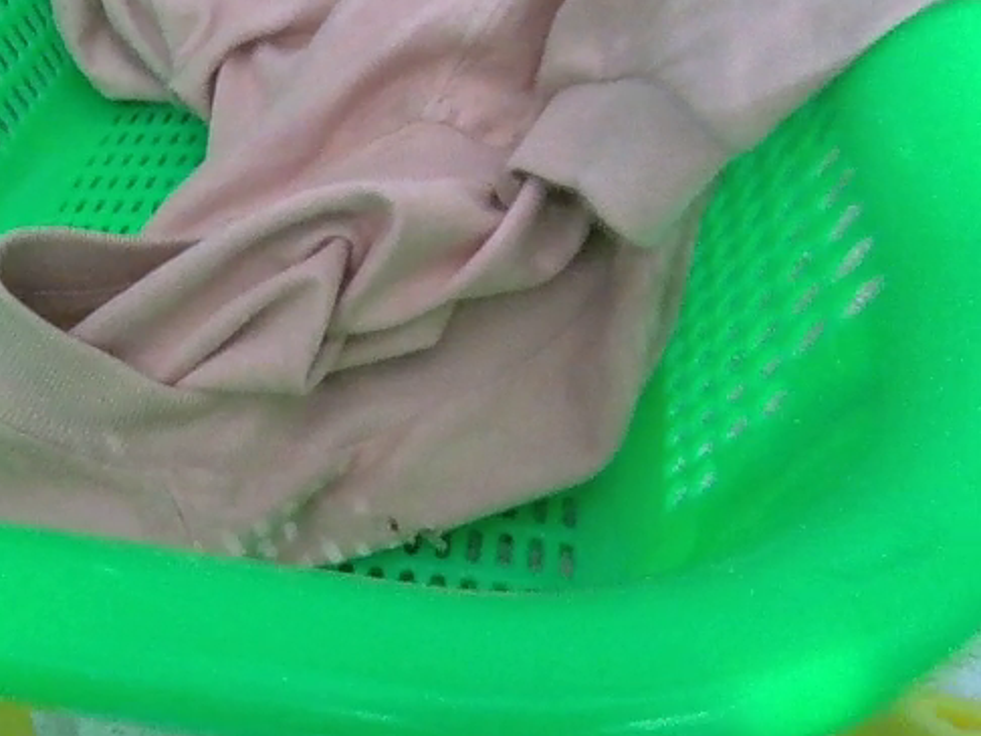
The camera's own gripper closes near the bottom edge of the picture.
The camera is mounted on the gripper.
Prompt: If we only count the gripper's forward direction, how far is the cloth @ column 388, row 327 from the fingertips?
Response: approximately 9.0 cm

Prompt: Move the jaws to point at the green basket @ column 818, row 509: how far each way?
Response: 4.0 cm right, 3.0 cm up

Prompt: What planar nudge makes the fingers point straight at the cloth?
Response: 0.8 cm left, 1.9 cm up

